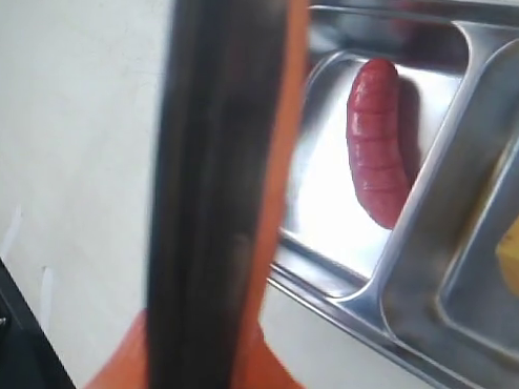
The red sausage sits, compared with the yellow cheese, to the left in the photo.
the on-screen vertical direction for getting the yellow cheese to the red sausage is up
